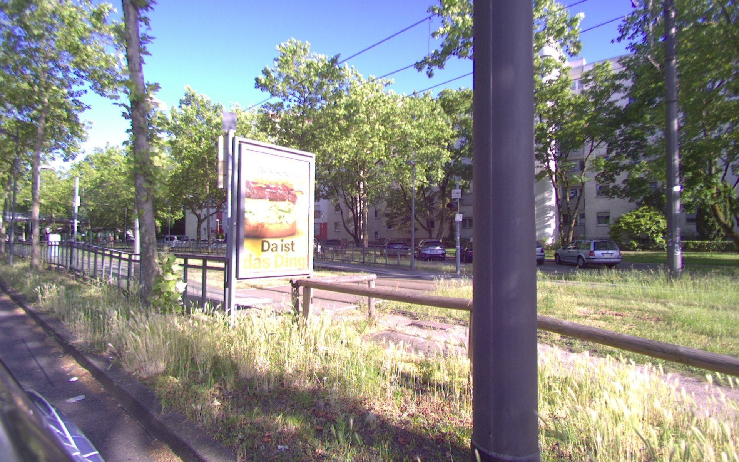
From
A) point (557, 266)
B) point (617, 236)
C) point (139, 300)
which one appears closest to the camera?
point (139, 300)

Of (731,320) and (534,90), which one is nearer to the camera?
(534,90)

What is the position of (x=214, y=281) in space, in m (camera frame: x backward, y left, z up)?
(-12.10, 4.69, -1.57)

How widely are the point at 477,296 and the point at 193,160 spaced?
30.7 meters

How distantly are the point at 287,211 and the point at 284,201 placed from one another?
0.17m

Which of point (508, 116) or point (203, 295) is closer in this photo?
point (508, 116)

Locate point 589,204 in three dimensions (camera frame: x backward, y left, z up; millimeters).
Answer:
(-38532, -22633, 2447)

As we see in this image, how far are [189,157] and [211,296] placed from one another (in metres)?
23.2

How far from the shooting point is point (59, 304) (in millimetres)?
7043

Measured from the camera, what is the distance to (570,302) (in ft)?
25.0

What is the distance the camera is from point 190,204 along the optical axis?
58.1 m

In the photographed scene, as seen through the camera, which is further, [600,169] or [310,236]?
[600,169]

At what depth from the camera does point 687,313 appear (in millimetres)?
6222

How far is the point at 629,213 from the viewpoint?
120ft

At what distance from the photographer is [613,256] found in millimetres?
18827

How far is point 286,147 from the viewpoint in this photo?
5.99 m

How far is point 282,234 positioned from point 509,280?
29.9 feet

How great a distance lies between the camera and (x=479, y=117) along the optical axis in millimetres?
2160

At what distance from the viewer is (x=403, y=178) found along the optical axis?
111 feet

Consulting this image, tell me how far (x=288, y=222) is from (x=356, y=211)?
39668 mm

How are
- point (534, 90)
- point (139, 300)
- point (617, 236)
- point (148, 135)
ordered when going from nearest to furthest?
point (534, 90), point (148, 135), point (139, 300), point (617, 236)

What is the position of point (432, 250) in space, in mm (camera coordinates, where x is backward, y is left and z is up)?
(-25797, -4615, -1341)

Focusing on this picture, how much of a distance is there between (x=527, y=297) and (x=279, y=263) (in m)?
5.50
